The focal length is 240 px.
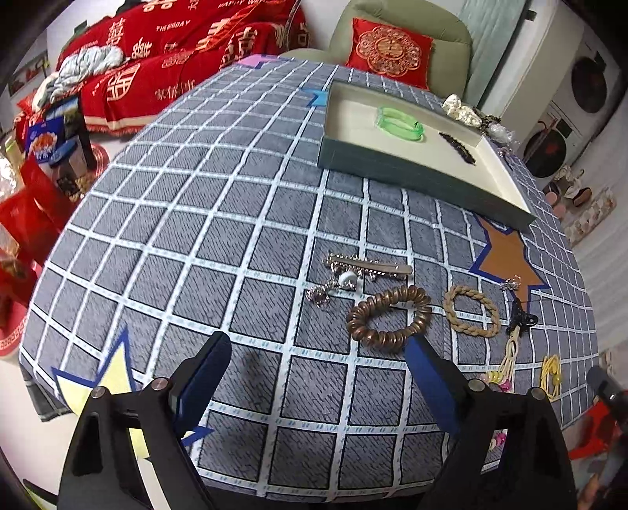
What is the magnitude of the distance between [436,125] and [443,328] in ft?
1.160

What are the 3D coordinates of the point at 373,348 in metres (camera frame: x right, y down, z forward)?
(0.035, 0.049, 0.143)

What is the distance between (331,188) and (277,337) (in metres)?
0.132

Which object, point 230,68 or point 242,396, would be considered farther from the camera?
point 230,68

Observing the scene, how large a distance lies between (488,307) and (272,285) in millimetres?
178

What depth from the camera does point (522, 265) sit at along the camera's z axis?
8.30 inches

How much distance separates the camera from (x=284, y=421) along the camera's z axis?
0.114 metres

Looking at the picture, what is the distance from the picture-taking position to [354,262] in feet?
0.542

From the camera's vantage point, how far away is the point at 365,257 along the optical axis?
0.171m

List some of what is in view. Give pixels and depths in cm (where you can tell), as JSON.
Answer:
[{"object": "brown coil bracelet", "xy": [389, 317]}, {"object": "yellow cord", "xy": [552, 377]}, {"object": "black hair clip", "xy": [457, 146], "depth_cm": 29.7}, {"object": "green bangle", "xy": [400, 122]}, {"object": "tray", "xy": [412, 173], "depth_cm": 20.3}, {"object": "braided tan ring", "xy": [471, 310]}]

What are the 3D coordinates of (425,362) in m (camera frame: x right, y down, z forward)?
(0.045, 0.039, 0.089)

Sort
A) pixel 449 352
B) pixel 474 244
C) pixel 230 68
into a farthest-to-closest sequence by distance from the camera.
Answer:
pixel 230 68 > pixel 474 244 > pixel 449 352

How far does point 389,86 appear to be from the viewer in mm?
421

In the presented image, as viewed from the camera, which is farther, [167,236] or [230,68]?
[230,68]

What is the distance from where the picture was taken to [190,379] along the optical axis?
70 mm

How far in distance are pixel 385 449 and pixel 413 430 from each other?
0.070ft

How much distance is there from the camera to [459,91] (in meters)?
0.893

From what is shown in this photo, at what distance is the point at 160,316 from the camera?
0.419ft
